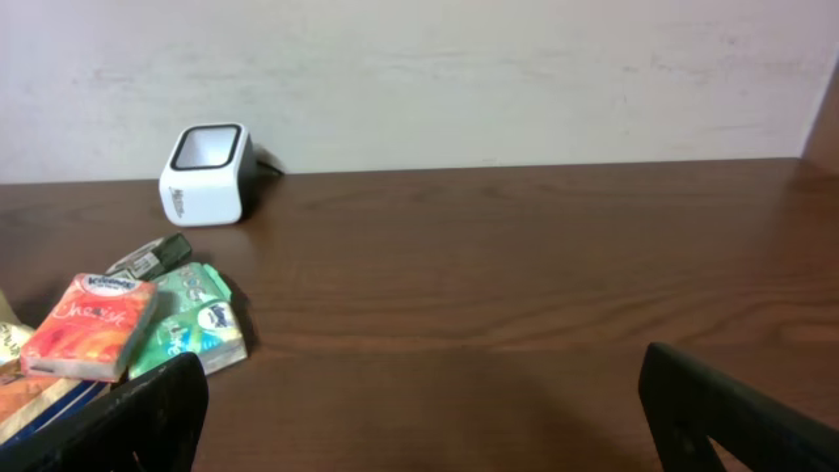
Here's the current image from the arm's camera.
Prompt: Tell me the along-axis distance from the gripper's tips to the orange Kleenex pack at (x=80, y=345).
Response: approx. 5.3in

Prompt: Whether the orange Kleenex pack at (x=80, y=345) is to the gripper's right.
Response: nope

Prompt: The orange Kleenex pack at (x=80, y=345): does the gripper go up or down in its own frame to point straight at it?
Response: down

